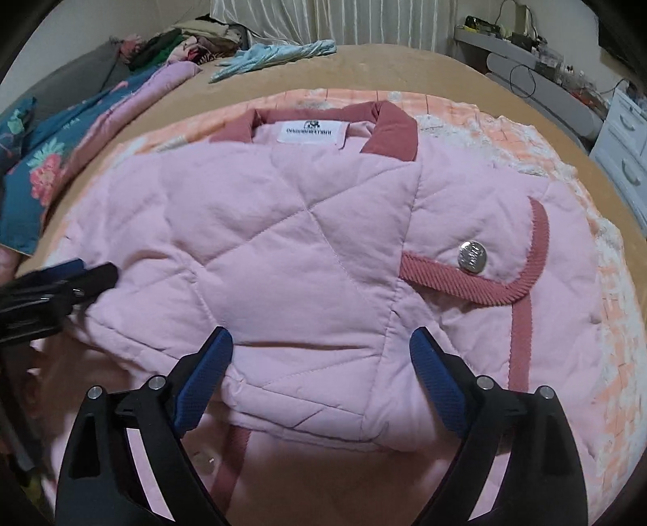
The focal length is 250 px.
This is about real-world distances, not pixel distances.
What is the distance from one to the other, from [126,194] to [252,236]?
0.13 m

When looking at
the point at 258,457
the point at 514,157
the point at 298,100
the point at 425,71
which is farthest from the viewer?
the point at 425,71

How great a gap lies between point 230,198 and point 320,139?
0.561 ft

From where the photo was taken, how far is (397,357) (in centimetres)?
9.2

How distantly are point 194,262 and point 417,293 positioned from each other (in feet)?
0.36

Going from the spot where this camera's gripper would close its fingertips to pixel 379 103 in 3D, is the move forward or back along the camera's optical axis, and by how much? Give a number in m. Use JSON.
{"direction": "forward", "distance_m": 0.122}

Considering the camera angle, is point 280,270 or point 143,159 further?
point 143,159

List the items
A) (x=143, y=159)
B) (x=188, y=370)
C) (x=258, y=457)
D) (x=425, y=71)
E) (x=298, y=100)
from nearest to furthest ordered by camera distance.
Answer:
1. (x=188, y=370)
2. (x=258, y=457)
3. (x=143, y=159)
4. (x=298, y=100)
5. (x=425, y=71)

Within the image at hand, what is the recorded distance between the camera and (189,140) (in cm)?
33.3

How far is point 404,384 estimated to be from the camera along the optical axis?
0.09 metres

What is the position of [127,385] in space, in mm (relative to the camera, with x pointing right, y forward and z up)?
(-128, 111, -78)

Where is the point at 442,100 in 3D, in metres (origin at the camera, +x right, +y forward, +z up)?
(0.201, 0.310, 0.276)

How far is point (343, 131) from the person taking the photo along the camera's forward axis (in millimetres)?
248

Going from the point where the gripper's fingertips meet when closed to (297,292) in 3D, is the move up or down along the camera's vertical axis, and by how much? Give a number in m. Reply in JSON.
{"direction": "up", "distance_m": 0.026}

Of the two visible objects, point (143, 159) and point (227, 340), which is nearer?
point (227, 340)

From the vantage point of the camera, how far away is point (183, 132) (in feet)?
1.19

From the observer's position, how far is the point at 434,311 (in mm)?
100

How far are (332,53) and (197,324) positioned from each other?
1125 millimetres

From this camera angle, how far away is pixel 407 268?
0.10 meters

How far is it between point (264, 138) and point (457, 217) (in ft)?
0.79

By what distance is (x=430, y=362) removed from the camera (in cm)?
8.1

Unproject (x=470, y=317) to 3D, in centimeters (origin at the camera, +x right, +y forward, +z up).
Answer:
(6.7, 9.5, -2.3)

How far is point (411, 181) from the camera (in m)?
0.11

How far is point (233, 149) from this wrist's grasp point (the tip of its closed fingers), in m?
0.13

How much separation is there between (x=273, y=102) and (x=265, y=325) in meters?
0.41

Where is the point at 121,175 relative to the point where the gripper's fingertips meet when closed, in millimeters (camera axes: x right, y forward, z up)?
(-201, 46, 126)
